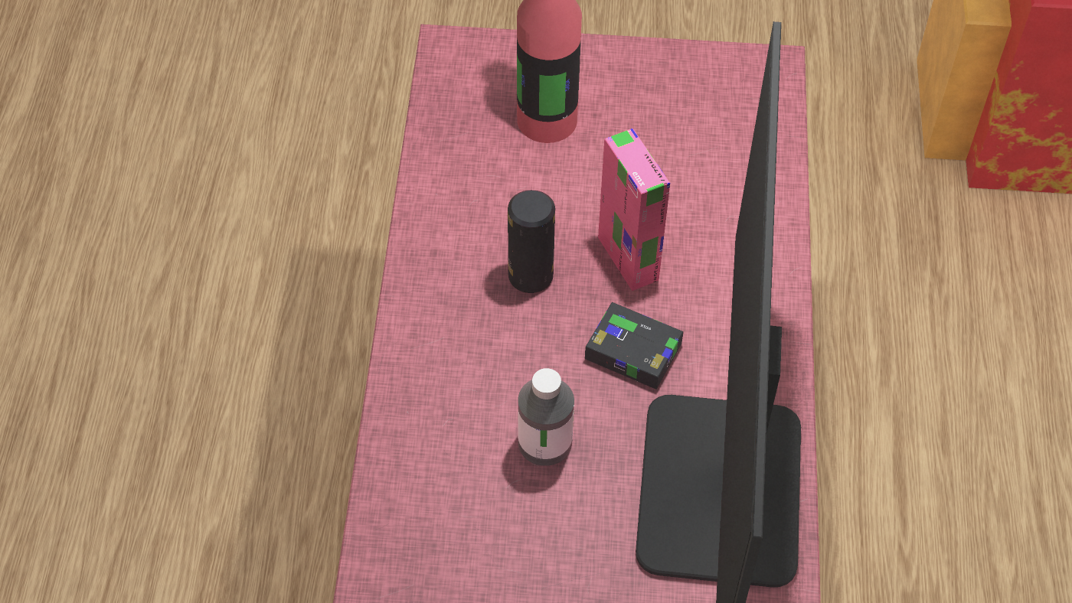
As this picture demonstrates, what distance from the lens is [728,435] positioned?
1.699 metres

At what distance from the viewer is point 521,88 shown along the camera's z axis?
205.0 cm

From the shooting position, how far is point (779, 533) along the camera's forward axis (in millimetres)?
1786

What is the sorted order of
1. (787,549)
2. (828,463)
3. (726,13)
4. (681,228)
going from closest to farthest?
1. (787,549)
2. (681,228)
3. (828,463)
4. (726,13)

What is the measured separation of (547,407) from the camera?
176.2cm

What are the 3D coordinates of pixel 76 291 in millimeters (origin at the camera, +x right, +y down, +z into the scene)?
(-848, -18, 3114)

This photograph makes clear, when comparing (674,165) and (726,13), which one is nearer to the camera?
(674,165)

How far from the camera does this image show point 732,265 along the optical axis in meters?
1.999

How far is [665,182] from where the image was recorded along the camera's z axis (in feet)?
6.021

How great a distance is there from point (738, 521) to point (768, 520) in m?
0.344

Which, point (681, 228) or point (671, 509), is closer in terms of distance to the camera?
point (671, 509)

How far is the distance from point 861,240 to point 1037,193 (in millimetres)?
372

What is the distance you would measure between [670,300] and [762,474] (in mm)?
640

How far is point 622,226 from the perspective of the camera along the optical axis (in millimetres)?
1921

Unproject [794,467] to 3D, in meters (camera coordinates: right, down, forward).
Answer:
(0.280, 0.181, 1.831)

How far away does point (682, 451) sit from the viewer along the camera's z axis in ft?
6.043

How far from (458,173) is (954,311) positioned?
4.452ft
